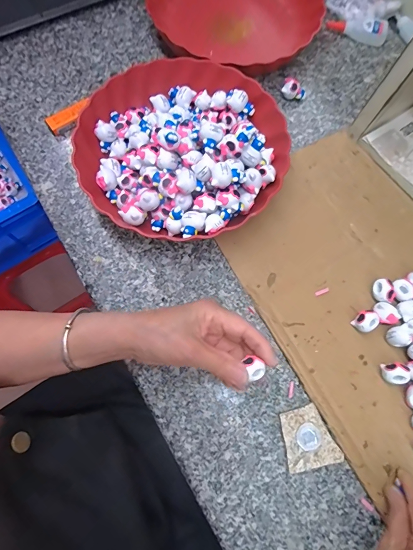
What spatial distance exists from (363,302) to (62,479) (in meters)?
0.347

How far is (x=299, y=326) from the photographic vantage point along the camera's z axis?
0.365 m

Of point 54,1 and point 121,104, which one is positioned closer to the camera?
point 121,104

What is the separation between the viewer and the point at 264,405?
346mm

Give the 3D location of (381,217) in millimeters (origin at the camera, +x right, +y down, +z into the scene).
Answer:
(222, -73, 413)

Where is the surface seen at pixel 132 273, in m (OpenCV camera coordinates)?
(-0.086, -0.001, 0.380)

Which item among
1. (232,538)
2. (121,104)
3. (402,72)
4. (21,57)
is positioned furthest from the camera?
(21,57)

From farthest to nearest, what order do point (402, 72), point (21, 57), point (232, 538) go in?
point (21, 57) → point (402, 72) → point (232, 538)

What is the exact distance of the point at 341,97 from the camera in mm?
473

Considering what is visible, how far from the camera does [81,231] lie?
39.3cm

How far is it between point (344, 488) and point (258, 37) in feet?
1.983

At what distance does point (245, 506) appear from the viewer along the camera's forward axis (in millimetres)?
319

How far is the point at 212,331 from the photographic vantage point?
30.8 cm

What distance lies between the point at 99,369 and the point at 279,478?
0.249 metres

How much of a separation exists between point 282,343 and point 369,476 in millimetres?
152

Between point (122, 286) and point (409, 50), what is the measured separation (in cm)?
39.0

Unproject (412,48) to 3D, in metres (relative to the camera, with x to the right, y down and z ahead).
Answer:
(0.206, -0.226, 0.326)

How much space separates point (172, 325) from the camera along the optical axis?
281 millimetres

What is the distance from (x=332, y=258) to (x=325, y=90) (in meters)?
0.261

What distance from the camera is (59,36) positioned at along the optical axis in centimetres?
47.2

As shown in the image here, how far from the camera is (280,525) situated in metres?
0.316

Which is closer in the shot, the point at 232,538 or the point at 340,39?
the point at 232,538

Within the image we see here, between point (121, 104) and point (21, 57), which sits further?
point (21, 57)
